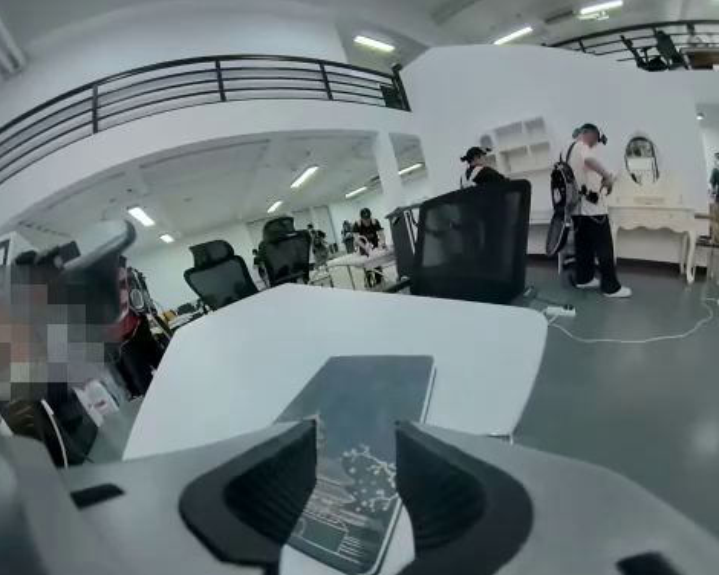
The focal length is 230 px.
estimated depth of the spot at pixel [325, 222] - 232.6 in.
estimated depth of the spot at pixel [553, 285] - 78.5 in.
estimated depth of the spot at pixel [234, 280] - 59.6 in.
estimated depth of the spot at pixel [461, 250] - 31.8 in.
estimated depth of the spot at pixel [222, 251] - 59.5 in.
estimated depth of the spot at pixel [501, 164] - 105.5 in.
